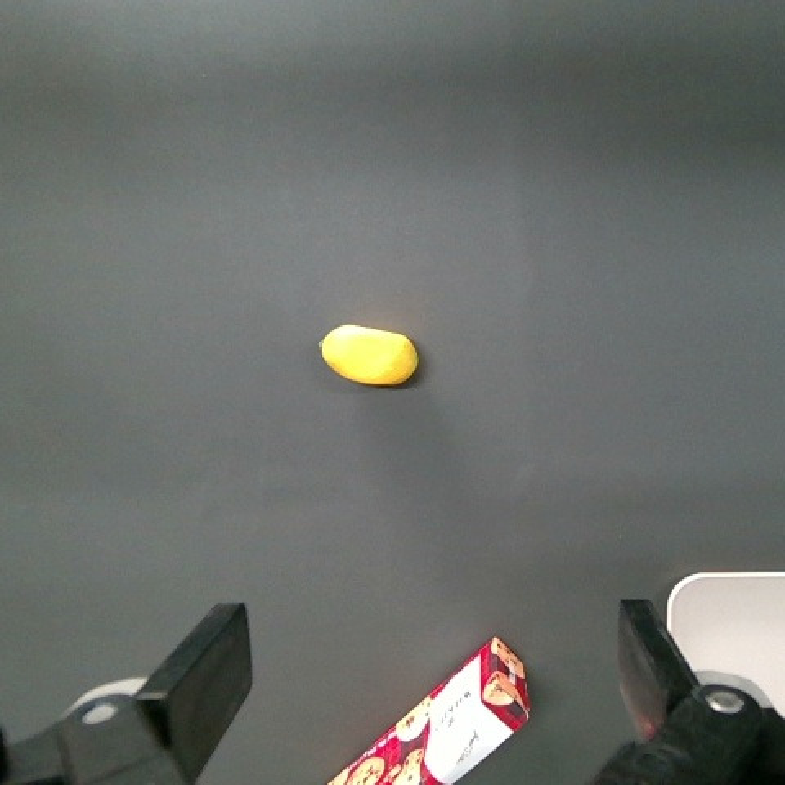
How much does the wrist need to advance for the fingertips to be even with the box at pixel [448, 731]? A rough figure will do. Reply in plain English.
Only counting the approach direction, the box at pixel [448, 731] is forward of the fingertip plane by 33 centimeters.
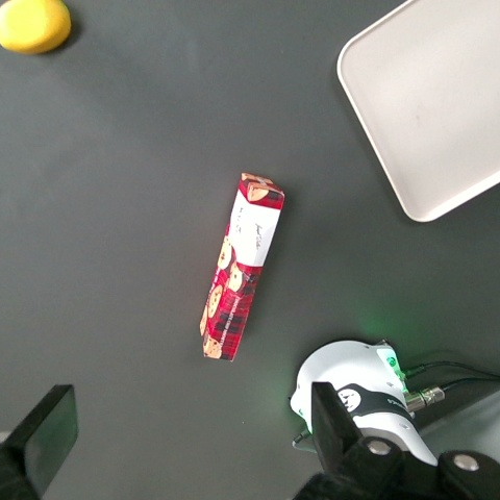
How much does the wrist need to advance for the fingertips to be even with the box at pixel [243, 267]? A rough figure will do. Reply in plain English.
Only counting the approach direction, the box at pixel [243, 267] is forward of the fingertip plane by 33 centimeters.
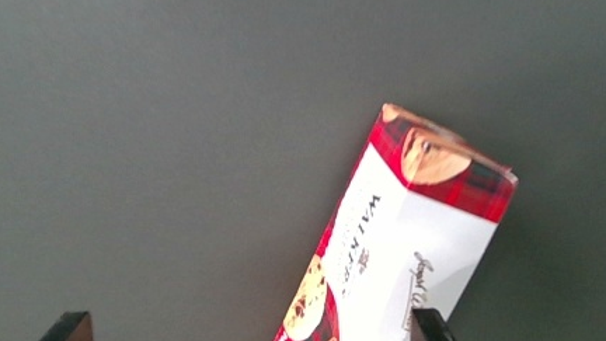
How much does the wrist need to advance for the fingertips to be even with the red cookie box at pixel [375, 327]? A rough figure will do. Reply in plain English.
Only counting the approach direction, the red cookie box at pixel [375, 327] is forward of the fingertip plane by 4 centimeters.
